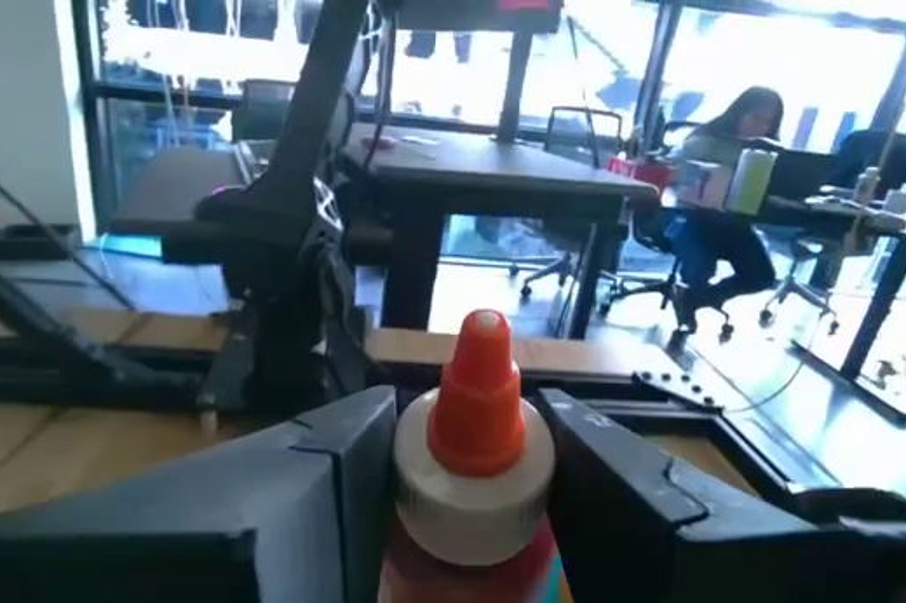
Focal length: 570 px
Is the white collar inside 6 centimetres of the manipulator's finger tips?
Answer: yes
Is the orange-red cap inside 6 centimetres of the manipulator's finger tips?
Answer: yes
